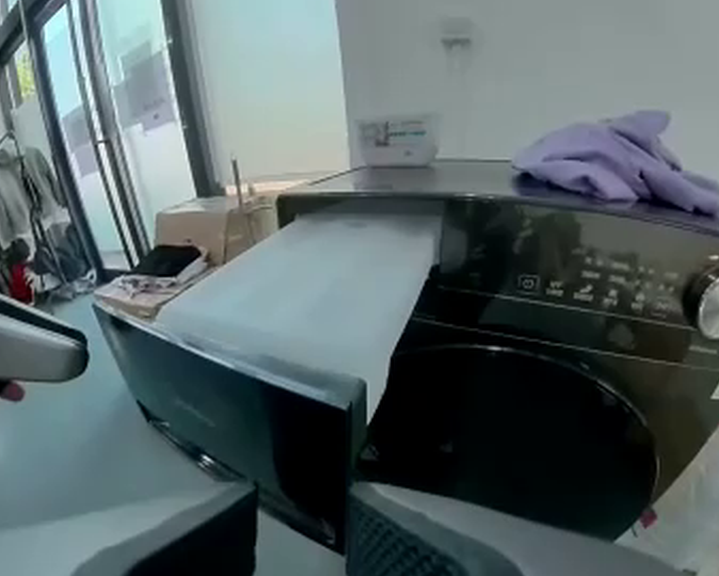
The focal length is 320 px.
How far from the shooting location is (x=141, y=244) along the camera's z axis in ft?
6.652

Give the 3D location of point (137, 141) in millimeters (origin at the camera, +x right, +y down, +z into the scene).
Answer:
(-1380, -989, 1716)

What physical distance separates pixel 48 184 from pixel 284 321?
3.177 meters

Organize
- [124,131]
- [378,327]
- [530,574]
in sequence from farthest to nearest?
[124,131]
[378,327]
[530,574]

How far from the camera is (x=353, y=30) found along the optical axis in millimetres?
937

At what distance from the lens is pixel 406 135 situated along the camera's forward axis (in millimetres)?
543

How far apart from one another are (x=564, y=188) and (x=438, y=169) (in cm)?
24.2

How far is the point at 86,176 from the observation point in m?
1.958

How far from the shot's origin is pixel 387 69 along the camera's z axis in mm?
974

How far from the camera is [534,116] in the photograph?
2.988ft

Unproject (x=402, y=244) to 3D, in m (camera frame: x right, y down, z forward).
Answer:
(0.041, -0.042, 0.315)

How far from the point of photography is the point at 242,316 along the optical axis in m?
0.202

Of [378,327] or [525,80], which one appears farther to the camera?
[525,80]

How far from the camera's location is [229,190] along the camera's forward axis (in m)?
1.671

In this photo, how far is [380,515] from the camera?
0.074 m

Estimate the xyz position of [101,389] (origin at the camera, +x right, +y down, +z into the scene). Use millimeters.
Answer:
(-1192, 452, 1159)

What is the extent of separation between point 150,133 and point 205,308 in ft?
6.882

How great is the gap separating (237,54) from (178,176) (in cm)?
80.3

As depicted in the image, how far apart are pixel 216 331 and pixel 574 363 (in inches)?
12.74

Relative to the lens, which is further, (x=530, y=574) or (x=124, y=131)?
(x=124, y=131)

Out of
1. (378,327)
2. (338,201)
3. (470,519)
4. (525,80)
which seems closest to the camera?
(470,519)

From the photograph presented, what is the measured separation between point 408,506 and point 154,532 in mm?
66

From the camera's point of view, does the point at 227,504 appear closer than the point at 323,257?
Yes
